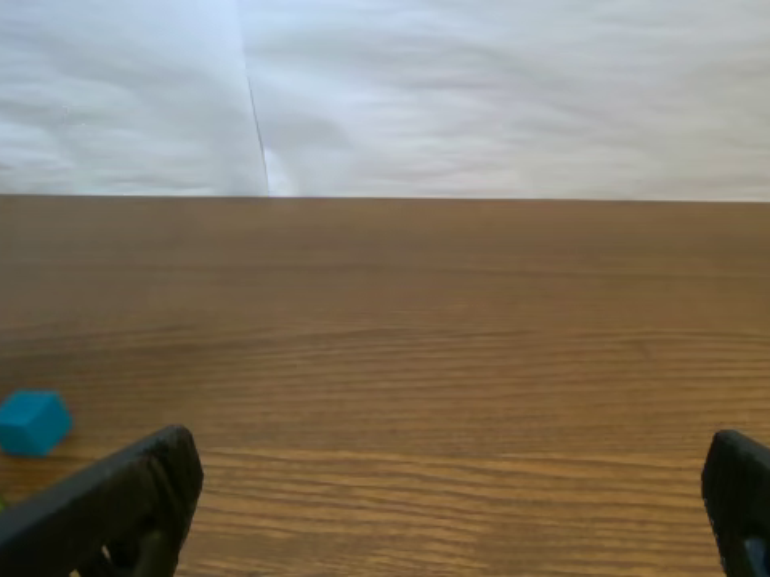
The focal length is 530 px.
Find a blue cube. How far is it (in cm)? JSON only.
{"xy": [28, 423], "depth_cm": 30.0}
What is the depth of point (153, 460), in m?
0.08
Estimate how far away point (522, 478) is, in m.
0.30
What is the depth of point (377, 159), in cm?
61.2
